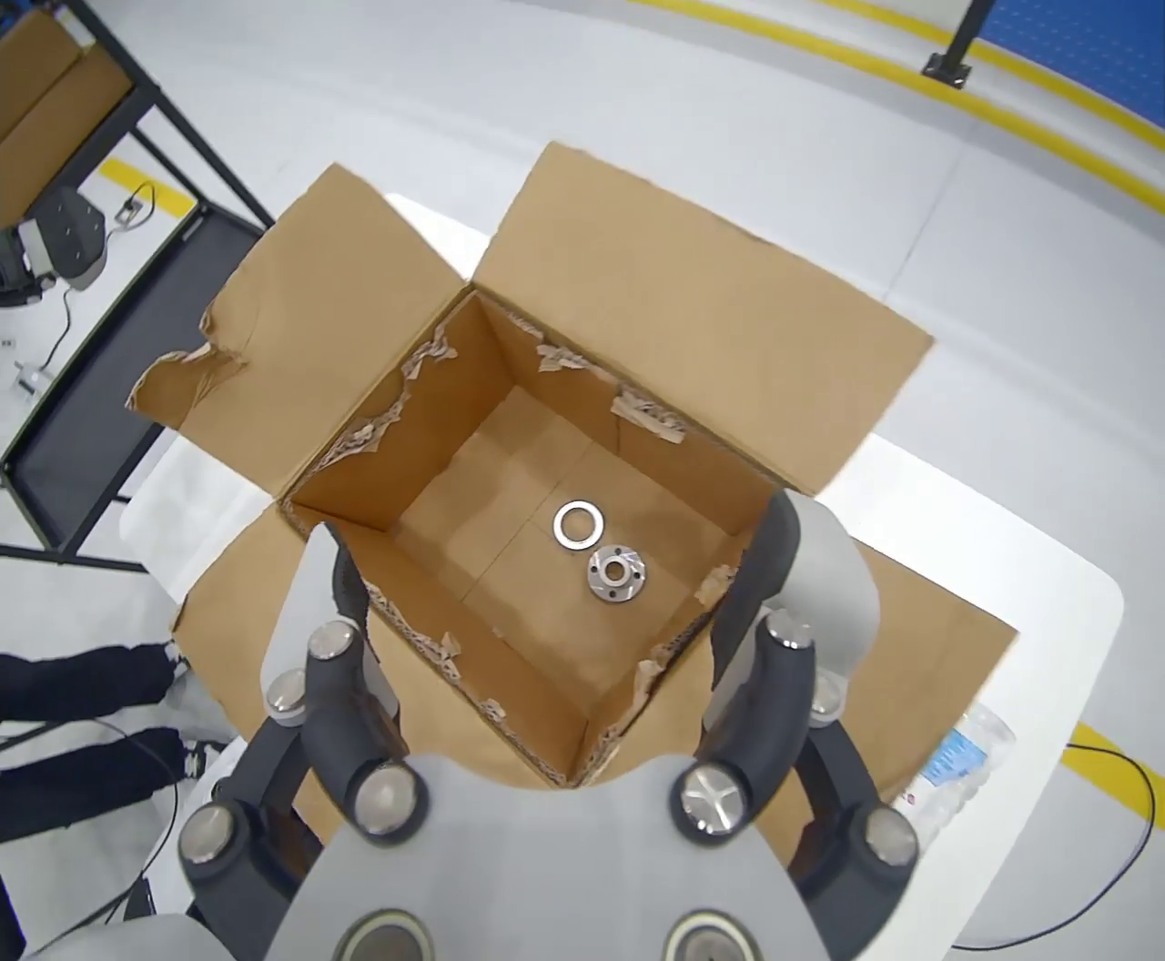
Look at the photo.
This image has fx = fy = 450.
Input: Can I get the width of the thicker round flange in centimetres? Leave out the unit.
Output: 5.6
